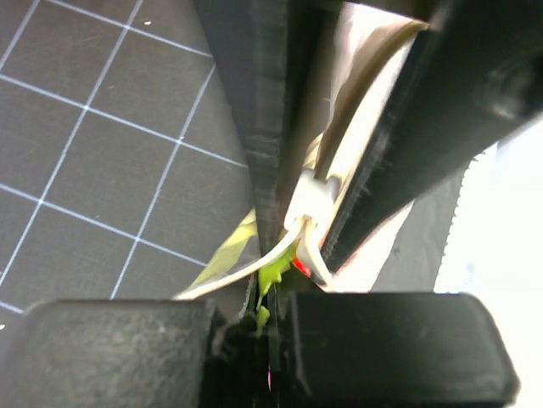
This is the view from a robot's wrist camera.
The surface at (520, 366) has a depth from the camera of 12.6 in.
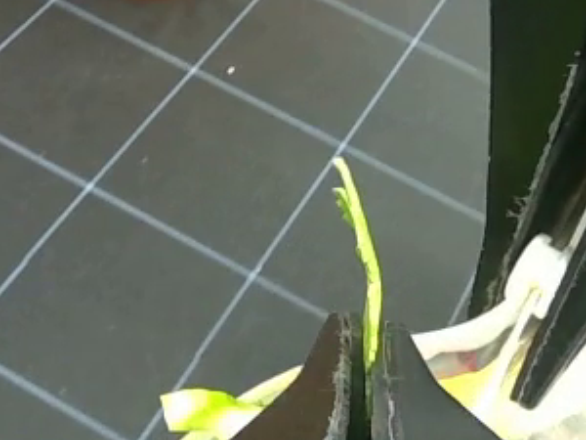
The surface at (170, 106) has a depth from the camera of 19.0 in.
